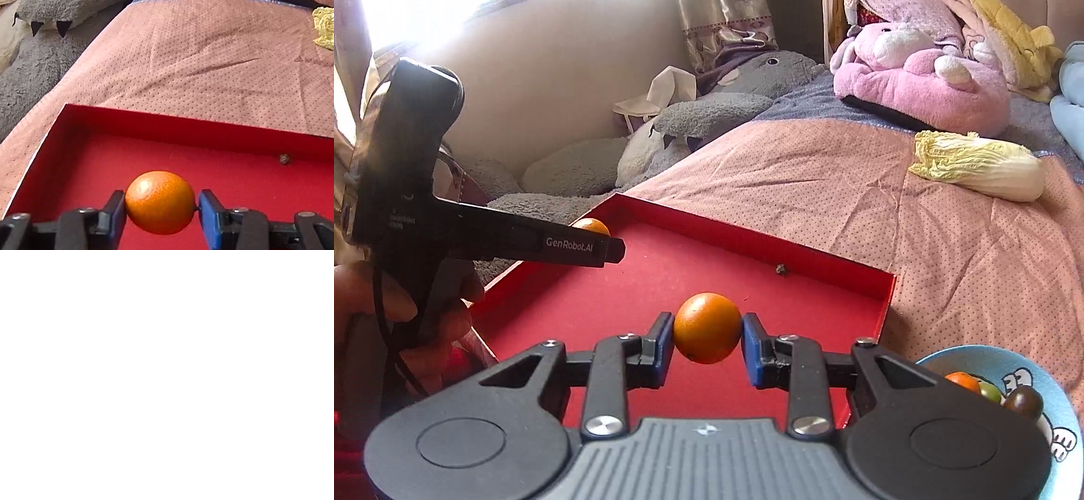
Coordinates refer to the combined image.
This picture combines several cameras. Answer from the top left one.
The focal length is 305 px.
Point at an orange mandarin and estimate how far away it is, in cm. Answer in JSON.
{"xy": [160, 208], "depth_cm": 13.2}
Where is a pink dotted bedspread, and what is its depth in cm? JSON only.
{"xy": [238, 60], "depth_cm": 39.4}
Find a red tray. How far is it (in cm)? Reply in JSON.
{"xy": [238, 133], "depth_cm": 27.9}
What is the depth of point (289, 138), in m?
0.27
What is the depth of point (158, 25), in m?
0.45
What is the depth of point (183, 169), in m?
0.28
